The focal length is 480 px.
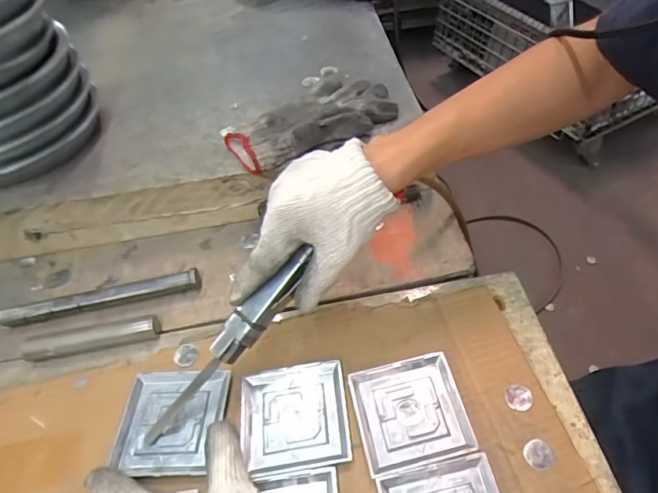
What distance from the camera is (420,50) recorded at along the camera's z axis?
1991mm

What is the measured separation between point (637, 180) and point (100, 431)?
159.8 cm

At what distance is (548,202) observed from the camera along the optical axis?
4.743ft

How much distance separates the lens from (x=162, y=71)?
73.3cm

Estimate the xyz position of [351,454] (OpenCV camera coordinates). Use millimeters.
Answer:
(19, 170, 389)

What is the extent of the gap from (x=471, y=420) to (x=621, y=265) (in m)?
1.106

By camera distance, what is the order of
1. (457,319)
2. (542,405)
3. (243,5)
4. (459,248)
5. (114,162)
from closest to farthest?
(542,405), (457,319), (459,248), (114,162), (243,5)

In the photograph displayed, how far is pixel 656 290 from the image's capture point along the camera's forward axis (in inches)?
46.64

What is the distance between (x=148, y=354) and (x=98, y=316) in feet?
0.258

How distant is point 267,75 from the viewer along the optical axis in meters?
0.685

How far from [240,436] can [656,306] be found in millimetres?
1185

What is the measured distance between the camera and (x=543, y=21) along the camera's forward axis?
1485mm

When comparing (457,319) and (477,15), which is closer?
(457,319)

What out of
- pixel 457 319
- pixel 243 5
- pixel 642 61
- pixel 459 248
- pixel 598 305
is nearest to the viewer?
pixel 642 61

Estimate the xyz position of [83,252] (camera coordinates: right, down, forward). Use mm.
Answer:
(-289, 7, 595)

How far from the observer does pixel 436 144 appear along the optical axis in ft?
1.251

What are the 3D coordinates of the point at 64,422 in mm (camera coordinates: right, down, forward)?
(-235, 157, 449)

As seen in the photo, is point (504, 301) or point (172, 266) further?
point (172, 266)

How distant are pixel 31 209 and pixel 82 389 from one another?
0.686ft

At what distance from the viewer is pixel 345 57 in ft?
2.203

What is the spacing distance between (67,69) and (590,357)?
1206 millimetres

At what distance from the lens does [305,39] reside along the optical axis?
2.356ft

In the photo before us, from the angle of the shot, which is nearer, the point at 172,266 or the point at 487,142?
the point at 487,142
